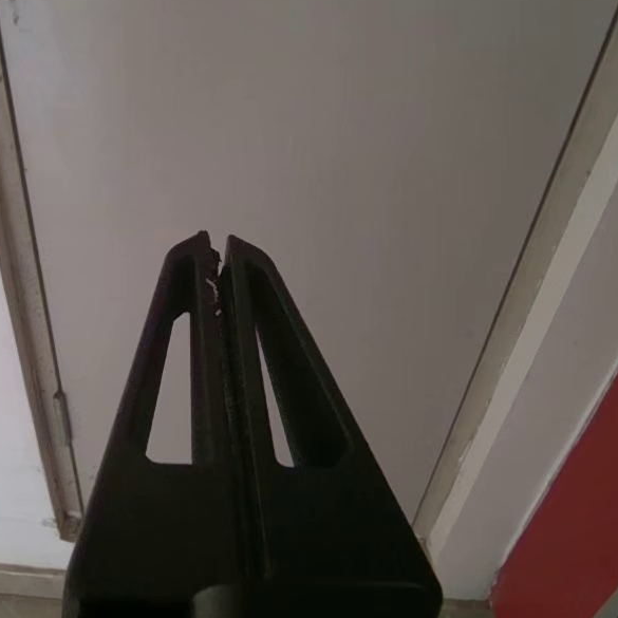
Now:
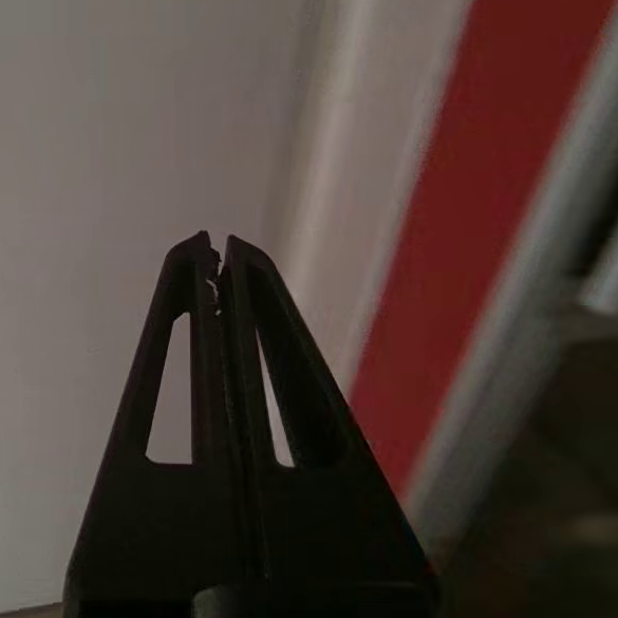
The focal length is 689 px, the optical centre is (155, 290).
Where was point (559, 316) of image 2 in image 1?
out of view
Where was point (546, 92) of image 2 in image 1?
out of view
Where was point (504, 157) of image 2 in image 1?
out of view
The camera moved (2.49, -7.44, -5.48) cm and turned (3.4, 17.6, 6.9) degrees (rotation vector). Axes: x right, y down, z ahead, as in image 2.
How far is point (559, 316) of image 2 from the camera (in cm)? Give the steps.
In image 1: out of view, so can't triangulate
Depth by eye ≈ 58.0 cm
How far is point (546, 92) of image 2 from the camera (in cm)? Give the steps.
In image 1: out of view, so can't triangulate
Depth by eye ≈ 54.4 cm
